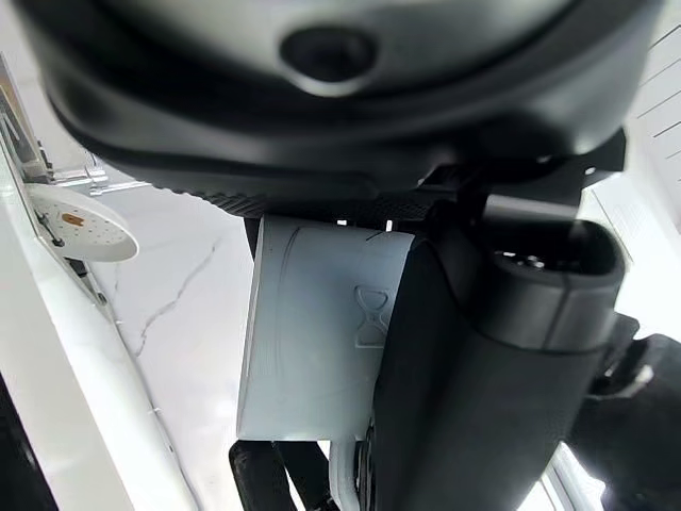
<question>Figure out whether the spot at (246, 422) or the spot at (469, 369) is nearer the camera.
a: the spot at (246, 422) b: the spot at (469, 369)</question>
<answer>b</answer>
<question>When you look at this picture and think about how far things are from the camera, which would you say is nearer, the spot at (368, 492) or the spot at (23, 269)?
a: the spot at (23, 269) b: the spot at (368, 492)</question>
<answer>b</answer>
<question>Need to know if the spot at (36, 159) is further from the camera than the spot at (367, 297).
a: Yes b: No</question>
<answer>a</answer>
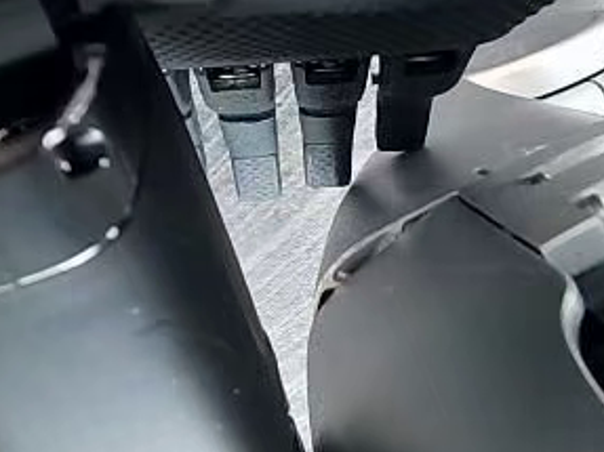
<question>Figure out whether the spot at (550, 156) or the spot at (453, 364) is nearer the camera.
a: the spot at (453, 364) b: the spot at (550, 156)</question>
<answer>a</answer>
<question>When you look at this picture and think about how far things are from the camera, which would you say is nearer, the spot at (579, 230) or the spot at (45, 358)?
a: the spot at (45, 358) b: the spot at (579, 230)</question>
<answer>a</answer>
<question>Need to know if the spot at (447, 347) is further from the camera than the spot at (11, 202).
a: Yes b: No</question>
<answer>a</answer>
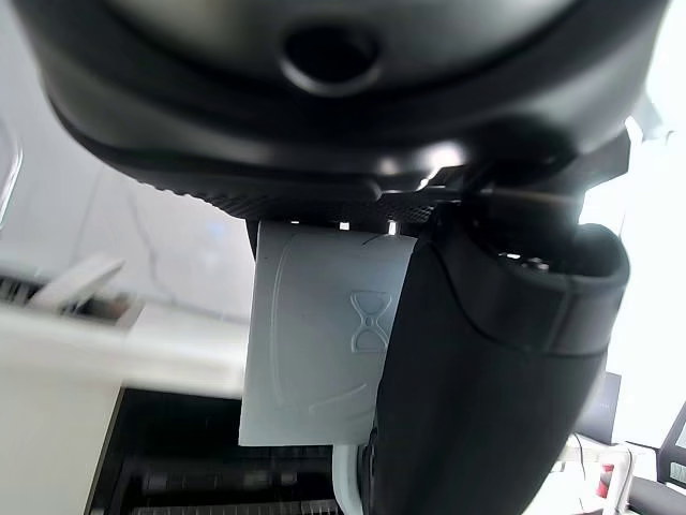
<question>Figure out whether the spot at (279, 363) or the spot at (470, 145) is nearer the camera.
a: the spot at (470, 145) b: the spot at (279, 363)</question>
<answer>a</answer>
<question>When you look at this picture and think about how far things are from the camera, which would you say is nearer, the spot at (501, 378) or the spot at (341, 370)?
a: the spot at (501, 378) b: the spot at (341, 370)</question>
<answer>a</answer>
